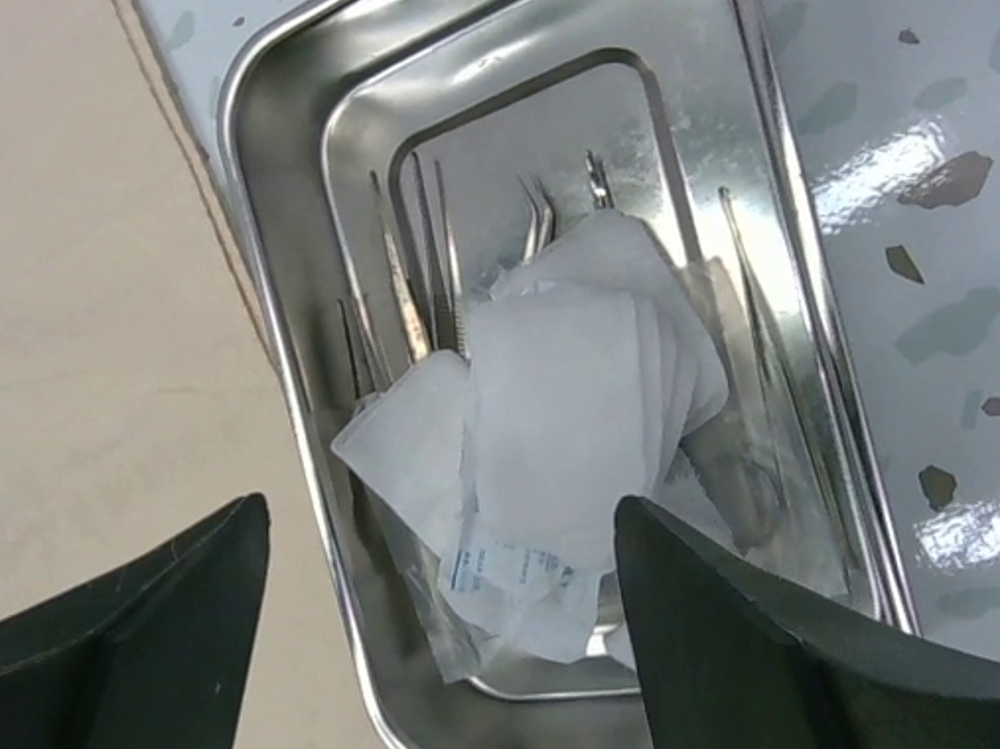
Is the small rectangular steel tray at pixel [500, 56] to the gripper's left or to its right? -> Right
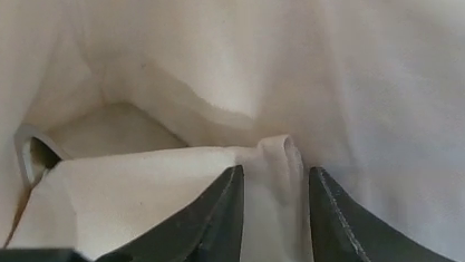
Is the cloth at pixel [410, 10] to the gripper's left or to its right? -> Right
